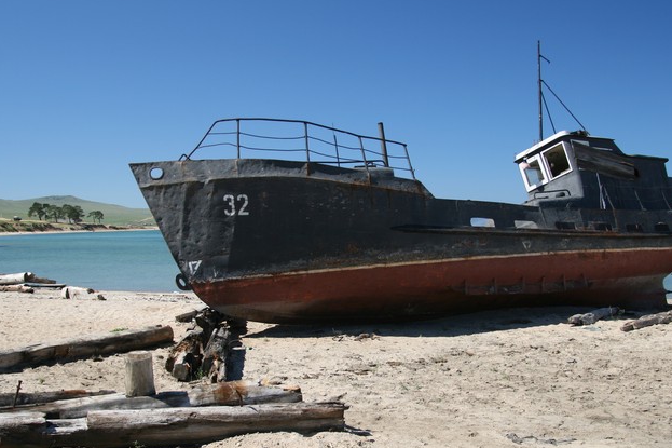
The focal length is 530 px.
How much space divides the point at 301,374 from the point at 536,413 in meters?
2.79

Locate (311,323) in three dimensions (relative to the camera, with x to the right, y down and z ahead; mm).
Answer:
(-452, 1810, 9665)

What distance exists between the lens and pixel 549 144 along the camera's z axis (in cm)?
1265

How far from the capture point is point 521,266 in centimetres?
1058

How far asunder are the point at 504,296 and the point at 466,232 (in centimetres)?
181

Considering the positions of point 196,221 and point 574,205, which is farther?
point 574,205

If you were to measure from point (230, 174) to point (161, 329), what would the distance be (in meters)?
2.73

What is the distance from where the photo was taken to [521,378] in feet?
21.3

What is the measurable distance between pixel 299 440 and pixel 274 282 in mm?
4923

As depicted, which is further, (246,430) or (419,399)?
(419,399)

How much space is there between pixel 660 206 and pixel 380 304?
845 centimetres

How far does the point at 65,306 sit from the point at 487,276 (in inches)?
367

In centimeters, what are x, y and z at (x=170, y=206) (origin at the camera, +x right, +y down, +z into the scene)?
(-274, -28, 891)

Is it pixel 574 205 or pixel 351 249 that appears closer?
pixel 351 249

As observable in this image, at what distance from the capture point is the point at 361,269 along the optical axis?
9276mm

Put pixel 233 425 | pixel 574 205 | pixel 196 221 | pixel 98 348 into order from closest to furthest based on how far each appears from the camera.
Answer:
pixel 233 425 → pixel 98 348 → pixel 196 221 → pixel 574 205

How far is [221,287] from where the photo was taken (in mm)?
8896

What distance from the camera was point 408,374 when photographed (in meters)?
6.69

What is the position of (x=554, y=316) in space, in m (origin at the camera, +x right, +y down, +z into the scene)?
(4.40, 1.87, 10.65)

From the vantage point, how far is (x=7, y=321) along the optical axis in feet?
32.1

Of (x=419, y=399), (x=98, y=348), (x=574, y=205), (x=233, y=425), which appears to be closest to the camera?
(x=233, y=425)

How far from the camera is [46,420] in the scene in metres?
3.97

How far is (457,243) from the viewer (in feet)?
32.6
